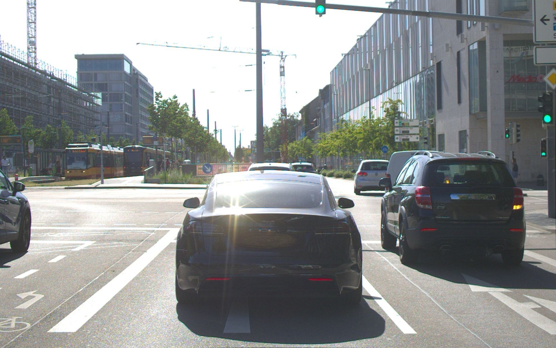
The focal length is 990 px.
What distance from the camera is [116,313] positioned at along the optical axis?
10.1 meters

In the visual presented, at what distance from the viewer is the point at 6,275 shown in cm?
1325

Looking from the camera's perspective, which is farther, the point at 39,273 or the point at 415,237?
the point at 415,237

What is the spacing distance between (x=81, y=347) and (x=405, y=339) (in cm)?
281

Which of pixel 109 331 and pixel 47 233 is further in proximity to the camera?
pixel 47 233

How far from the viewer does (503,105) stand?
197 ft

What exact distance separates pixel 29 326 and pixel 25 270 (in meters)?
4.79

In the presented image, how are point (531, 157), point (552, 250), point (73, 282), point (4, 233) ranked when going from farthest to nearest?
point (531, 157) → point (552, 250) → point (4, 233) → point (73, 282)

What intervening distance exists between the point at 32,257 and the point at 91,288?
12.6 feet

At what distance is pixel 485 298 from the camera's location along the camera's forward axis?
1144 cm

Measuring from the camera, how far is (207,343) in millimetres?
8538

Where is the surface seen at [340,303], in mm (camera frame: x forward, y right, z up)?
(9718, 627, -1291)

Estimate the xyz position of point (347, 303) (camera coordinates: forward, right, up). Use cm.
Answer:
(975, 70, -130)

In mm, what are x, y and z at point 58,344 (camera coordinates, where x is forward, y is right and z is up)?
(8412, -1847, -1463)

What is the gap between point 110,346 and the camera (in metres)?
8.33

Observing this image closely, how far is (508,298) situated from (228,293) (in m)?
3.77

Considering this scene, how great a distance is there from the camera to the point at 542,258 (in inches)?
642

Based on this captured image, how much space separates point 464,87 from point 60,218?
49.5 metres

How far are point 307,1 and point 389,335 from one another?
1774cm

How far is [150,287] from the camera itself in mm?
12095

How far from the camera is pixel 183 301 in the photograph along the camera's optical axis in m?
10.2

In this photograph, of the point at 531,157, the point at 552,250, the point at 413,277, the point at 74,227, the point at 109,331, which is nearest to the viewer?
the point at 109,331

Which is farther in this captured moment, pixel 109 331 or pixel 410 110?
pixel 410 110
